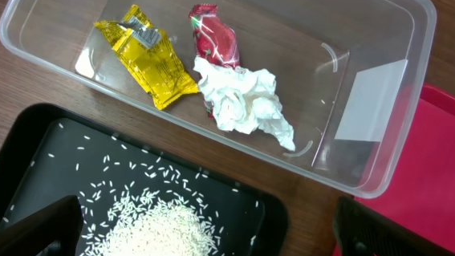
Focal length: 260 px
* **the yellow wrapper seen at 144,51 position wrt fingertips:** 2.3 in to the left, 0.9 in up, 6.6 in forward
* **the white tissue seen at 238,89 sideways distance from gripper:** 1.1 in to the right
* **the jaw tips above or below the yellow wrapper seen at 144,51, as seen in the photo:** below
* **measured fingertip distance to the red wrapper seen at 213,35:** 7.9 in
